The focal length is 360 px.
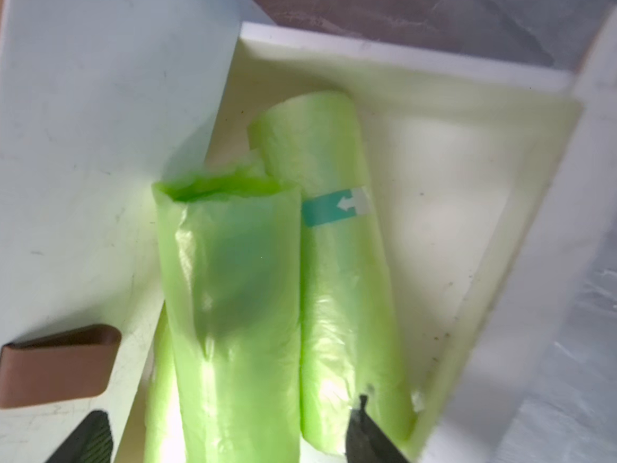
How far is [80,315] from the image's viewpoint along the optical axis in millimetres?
108

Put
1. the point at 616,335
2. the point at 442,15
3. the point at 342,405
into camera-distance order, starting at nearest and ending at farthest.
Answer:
1. the point at 342,405
2. the point at 616,335
3. the point at 442,15

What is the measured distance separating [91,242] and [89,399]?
63 millimetres

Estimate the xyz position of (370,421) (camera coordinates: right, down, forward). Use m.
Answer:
(0.014, 0.043, 0.092)

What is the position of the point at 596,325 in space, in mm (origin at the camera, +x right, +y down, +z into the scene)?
(143, 45, 224)

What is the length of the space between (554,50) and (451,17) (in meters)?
0.057

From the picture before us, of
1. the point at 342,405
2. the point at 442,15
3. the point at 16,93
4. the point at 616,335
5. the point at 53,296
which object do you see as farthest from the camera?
the point at 442,15

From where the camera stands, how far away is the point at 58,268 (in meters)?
0.095

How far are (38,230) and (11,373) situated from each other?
42 mm

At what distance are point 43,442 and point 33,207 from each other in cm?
8.5

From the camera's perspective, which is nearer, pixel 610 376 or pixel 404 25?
pixel 610 376

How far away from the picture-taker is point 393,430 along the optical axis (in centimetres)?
13.9

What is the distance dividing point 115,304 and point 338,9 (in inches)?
9.86

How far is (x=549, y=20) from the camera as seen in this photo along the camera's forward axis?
0.754ft

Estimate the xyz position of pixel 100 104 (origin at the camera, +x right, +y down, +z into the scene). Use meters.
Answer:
(-0.058, -0.033, 0.090)

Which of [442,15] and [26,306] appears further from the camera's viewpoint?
[442,15]

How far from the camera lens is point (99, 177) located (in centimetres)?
9.8

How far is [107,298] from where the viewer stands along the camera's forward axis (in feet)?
0.376

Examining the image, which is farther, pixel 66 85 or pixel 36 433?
pixel 36 433

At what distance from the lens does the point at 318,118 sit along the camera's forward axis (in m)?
0.142

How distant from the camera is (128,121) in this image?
10.0 cm

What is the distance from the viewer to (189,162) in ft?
0.418

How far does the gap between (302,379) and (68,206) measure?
0.339 feet
